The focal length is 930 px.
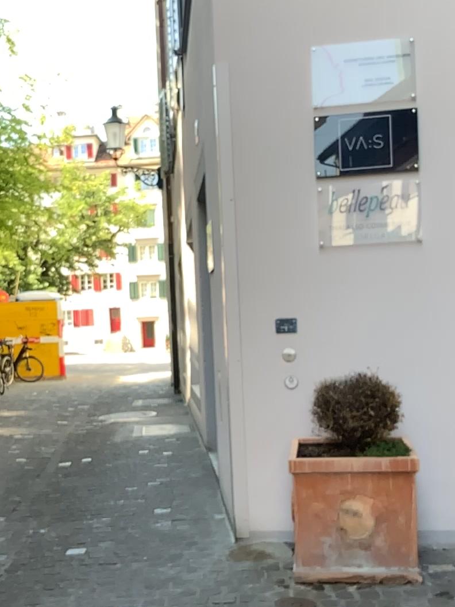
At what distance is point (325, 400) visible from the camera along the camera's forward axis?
416 cm

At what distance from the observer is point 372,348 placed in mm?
4703

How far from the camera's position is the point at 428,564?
4304 millimetres

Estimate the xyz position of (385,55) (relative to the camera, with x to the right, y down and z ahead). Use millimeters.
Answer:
(781, -1228, 4726)

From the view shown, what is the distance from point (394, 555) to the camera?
4.07 m

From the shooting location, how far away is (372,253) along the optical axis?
4714 millimetres

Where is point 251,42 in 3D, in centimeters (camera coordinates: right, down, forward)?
(12, -132, 480)

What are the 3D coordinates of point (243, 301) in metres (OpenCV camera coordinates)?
(0.08, -0.01, 4.77)

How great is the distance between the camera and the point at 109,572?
172 inches

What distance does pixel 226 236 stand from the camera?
4.79m

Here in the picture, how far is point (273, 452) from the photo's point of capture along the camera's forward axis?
4.70m

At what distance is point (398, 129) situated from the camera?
15.4 ft
